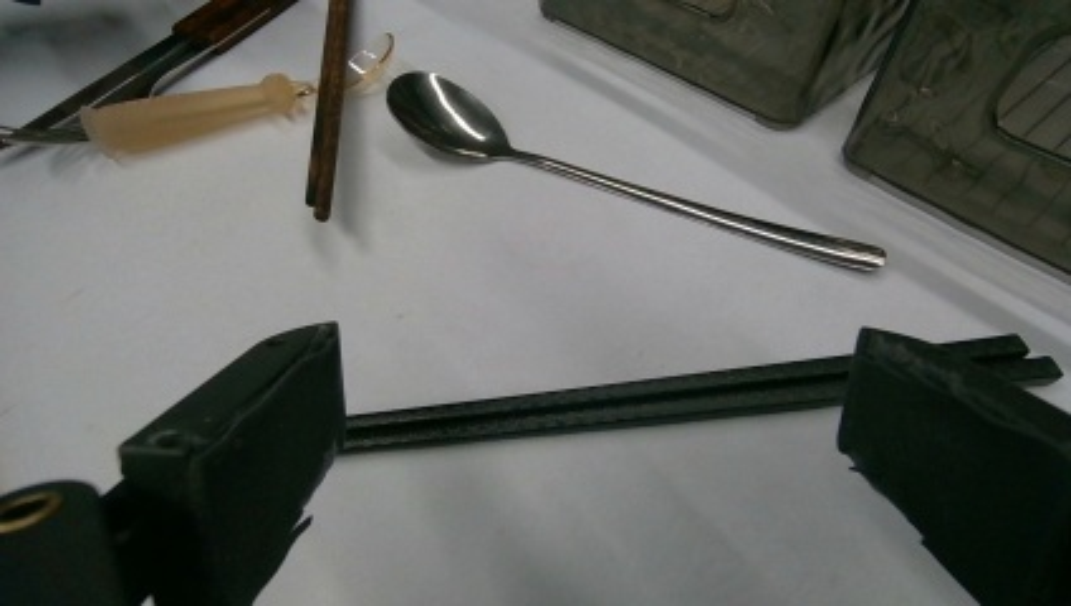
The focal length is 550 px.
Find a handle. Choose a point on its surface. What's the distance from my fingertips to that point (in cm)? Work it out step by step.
Where the fingertips would meet: at (578, 345), depth: about 11.2 cm
Handle: at (142, 124), depth: about 22.7 cm
Ahead = object depth - fingertip depth = 22.7 - 11.2 = 11.5 cm
Right of the fingertips: about -17.2 cm
Down from the fingertips: about -8.3 cm
Straight-line distance = sqrt(ahead^2 + right^2 + down^2) = sqrt(11.5^2 + (-17.2)^2 + (-8.3)^2) = 22.3 cm
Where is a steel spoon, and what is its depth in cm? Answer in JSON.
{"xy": [443, 117], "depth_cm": 20.4}
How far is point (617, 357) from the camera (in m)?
0.153
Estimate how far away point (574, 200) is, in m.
0.192
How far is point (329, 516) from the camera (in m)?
0.131
